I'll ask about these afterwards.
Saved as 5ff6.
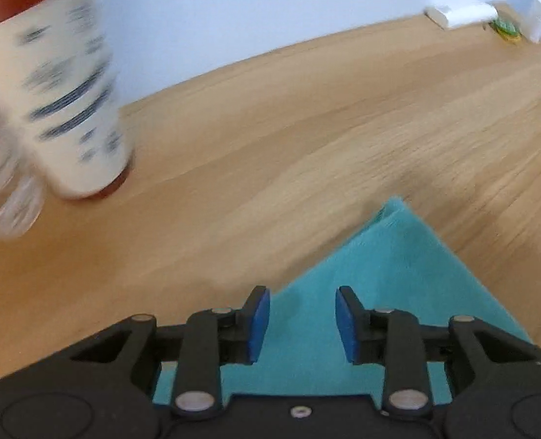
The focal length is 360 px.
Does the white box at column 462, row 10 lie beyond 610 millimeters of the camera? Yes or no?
No.

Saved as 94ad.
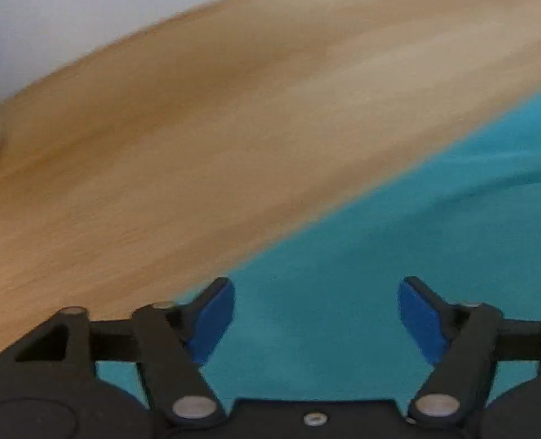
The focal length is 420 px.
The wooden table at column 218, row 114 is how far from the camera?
Its depth is about 322 millimeters.

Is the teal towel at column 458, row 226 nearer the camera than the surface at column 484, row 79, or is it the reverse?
The nearer one is the teal towel at column 458, row 226.

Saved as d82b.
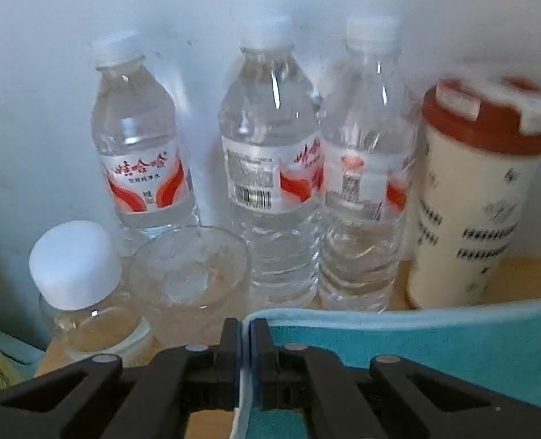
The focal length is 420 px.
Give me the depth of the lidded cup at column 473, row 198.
Looks like 240 millimeters.

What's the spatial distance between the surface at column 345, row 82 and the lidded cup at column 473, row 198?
I get 108 millimeters.

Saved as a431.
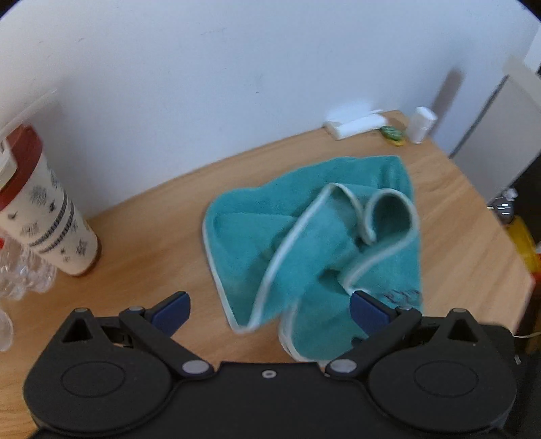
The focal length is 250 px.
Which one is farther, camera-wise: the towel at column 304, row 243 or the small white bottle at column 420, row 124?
That would be the small white bottle.

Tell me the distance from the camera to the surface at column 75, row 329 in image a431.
Estimated at 66 millimeters.

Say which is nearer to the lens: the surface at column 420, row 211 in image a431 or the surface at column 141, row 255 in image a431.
That's the surface at column 141, row 255 in image a431.

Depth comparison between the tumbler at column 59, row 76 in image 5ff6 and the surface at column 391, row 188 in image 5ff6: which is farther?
Farther: the surface at column 391, row 188 in image 5ff6

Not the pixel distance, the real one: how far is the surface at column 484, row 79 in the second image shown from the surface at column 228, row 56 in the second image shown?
Roughly 229 millimeters.

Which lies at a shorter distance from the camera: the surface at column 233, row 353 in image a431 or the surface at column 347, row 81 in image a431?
Should be the surface at column 233, row 353 in image a431.

